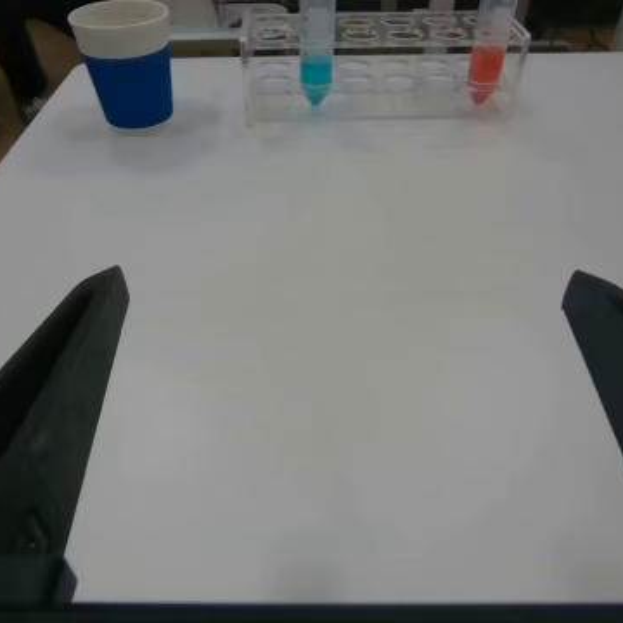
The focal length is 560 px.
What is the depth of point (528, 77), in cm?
57.2
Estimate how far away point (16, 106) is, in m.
2.146
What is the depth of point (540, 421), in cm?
27.0
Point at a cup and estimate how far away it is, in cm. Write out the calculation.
Pixel: (122, 26)
Edges: (87, 68), (170, 64)
Size in pixels = sqrt((170 - 87)^2 + (68 - 64)^2) = 83 px
Actual size: about 6.6 cm
Distance = focal length * actual size / size in pixels = 560 * 6.6 / 83 = 44.5 cm
